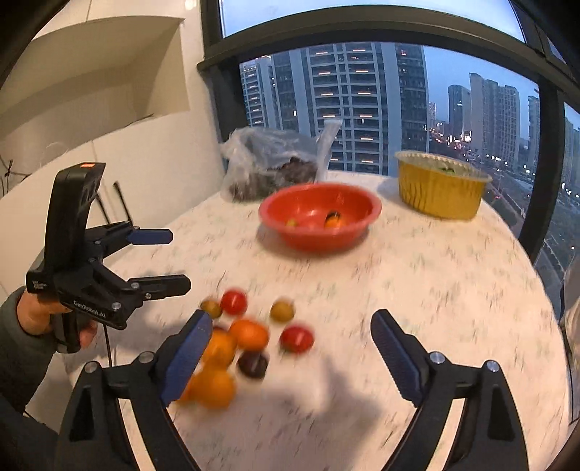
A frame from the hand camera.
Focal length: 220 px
<question>how much behind the spot at <323, 392> is the yellow foil tub seen at <440, 184></question>
<answer>6.7 inches.</answer>
<question>The red bowl seen at <319, 232> is how far from the camera?</question>
<answer>10.8 inches.</answer>
<question>What's the straight distance from the yellow foil tub seen at <440, 184> over to the red bowl seen at <319, 232>?</question>
<answer>10.6 inches.</answer>
<question>How far is the dark plum seen at <253, 364> from where the picture was taken?</question>
<answer>6.8 inches.</answer>
<question>The spot at <204, 287> and the spot at <438, 193>: which one is nearer to the camera?</question>
<answer>The spot at <204, 287>.</answer>
